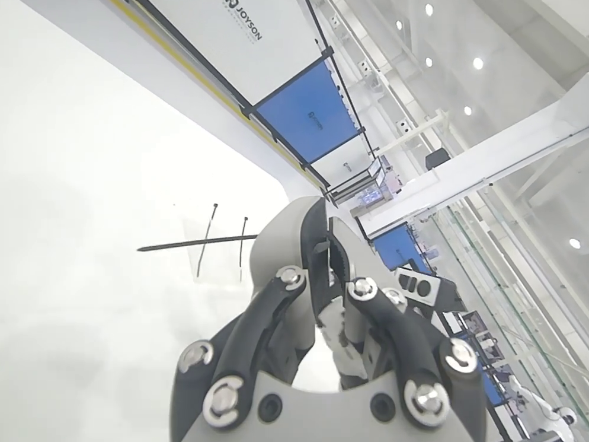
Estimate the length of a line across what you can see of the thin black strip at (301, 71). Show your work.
True size ≈ 93.9 cm
Endpoints: (246, 114), (332, 49)
Apparent size = √((332 − 246)² + (114 − 49)²) = 108 px
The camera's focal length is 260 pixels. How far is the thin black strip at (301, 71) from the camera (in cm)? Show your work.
Distance from the camera = focal length × true size ÷ apparent size = 260 × 93.9 ÷ 108 = 226.1 cm
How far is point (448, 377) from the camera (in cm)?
6.4
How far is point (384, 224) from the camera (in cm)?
328.2
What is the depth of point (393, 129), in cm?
430.9
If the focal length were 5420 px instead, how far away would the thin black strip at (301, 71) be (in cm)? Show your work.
Distance from the camera = focal length × true size ÷ apparent size = 5420 × 93.9 ÷ 108 = 4712.4 cm
